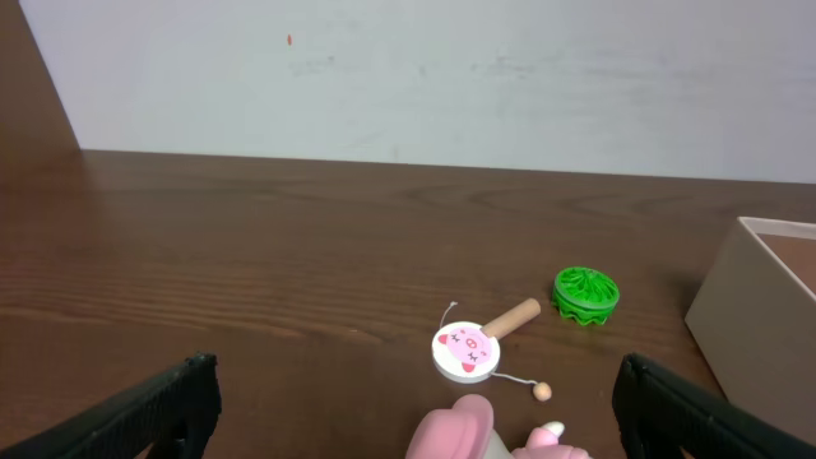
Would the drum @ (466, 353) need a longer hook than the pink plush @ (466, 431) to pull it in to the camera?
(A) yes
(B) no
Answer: A
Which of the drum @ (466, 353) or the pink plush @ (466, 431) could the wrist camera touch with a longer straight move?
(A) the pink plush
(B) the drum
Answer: B
